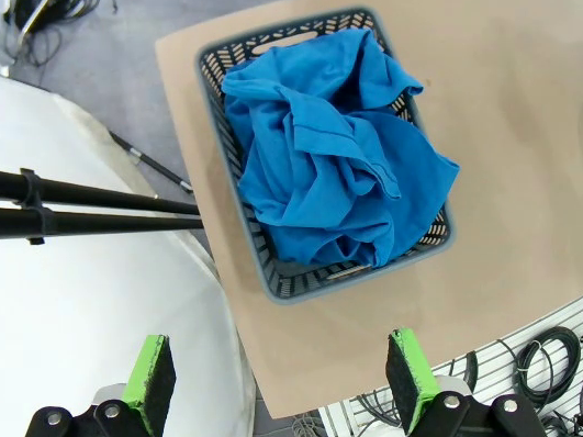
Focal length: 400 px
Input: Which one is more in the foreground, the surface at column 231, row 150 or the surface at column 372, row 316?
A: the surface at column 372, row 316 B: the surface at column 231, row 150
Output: B
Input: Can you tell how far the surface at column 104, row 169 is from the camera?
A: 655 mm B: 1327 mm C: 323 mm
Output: B
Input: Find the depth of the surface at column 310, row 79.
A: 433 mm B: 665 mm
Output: A
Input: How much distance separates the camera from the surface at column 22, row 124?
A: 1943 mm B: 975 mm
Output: B
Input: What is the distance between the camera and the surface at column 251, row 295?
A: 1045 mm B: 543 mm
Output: B
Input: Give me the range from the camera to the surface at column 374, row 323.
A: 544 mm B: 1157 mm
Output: A
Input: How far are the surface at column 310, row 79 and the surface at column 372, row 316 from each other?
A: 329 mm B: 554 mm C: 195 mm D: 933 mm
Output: A
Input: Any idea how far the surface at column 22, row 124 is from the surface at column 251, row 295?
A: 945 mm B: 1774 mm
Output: A
